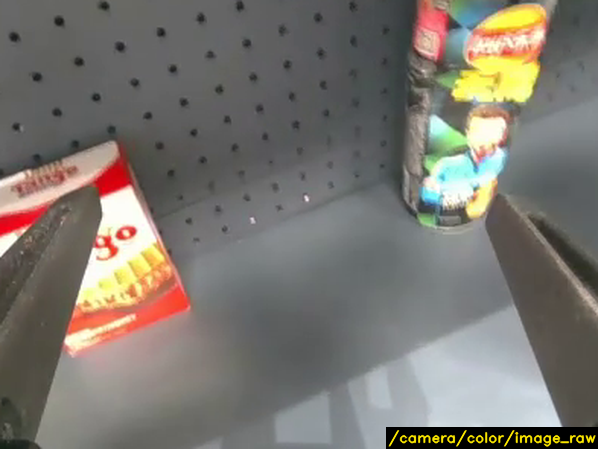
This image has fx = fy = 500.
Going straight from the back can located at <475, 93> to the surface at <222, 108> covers 161 mm.
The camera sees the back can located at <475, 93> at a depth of 322 mm.
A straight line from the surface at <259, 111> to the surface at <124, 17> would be 114 mm long.
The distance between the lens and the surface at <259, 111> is 351 mm.
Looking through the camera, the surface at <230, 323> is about 373 mm away.
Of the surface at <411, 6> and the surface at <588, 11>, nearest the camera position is the surface at <411, 6>.
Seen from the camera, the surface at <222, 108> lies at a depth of 335 mm.
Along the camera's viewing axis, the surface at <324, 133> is 387 mm out.
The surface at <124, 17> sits 266 mm from the camera.
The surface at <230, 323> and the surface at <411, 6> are 255 mm apart.
